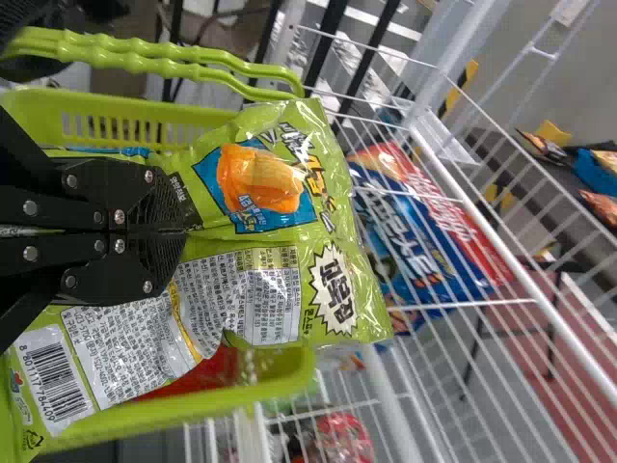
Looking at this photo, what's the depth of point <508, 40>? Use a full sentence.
Seen from the camera, point <508, 40> lies at a depth of 183.7 cm.
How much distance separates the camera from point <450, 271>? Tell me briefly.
From the lens, point <450, 271> is about 46.7 cm away.
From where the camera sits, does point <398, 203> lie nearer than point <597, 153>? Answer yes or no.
Yes.
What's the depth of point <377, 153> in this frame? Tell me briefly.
The distance from the camera to point <377, 153> is 57.2 cm.
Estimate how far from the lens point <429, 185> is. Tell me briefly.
The camera depth at point <429, 185> is 53.6 cm.
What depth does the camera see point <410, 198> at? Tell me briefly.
The camera is separated from point <410, 198> by 51.1 cm.
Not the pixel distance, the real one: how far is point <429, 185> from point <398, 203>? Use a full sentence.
Point <398, 203> lies at a distance from point <429, 185> of about 6.7 cm.
